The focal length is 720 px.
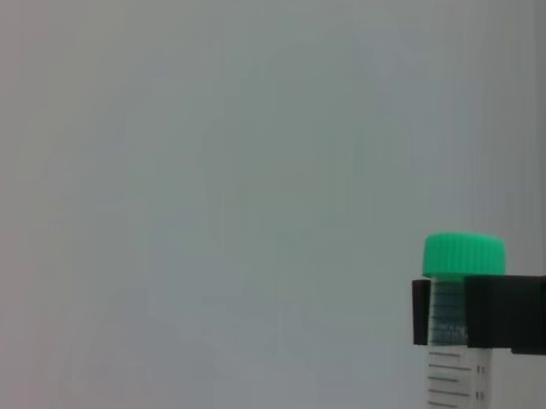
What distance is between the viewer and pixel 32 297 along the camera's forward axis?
33.5cm

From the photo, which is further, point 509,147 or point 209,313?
point 509,147

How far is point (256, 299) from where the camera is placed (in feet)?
1.40

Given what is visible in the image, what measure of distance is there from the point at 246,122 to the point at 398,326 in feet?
0.65

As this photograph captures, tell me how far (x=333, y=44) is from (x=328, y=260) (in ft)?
0.48

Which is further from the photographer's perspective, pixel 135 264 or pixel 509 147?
pixel 509 147

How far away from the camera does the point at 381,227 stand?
0.51 m

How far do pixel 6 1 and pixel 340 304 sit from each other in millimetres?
273

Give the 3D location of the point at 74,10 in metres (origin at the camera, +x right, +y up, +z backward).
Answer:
(-0.097, 0.095, -0.356)

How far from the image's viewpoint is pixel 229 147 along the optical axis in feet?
1.37

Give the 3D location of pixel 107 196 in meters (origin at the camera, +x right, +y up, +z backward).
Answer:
(-0.083, 0.004, -0.362)

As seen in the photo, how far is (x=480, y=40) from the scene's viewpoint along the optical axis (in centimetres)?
61.5

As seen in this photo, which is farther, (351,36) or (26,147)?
(351,36)

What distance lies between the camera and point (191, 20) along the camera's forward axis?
40.4cm

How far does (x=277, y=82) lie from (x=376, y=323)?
18.3 centimetres

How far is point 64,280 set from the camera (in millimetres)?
345

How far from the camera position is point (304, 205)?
1.509ft

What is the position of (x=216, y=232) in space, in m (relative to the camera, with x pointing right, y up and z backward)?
(-0.032, -0.016, -0.409)

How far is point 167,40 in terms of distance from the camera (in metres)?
0.39

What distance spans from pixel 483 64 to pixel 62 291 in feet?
1.39

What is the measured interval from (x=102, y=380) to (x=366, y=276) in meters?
0.21
